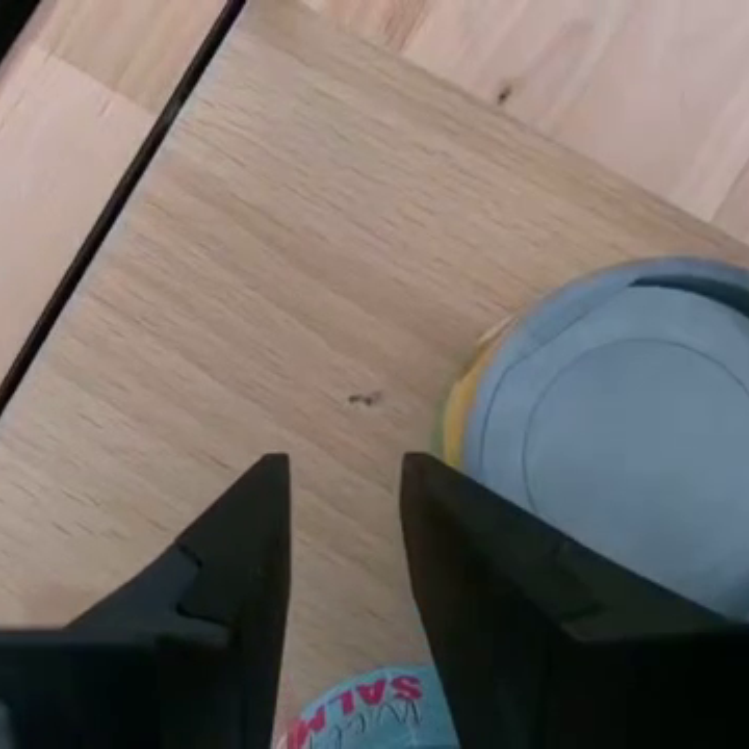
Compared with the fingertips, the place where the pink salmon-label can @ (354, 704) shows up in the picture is lower.
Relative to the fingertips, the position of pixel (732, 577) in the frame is lower.
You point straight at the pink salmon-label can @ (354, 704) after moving 0 centimetres to the right and 5 centimetres down.
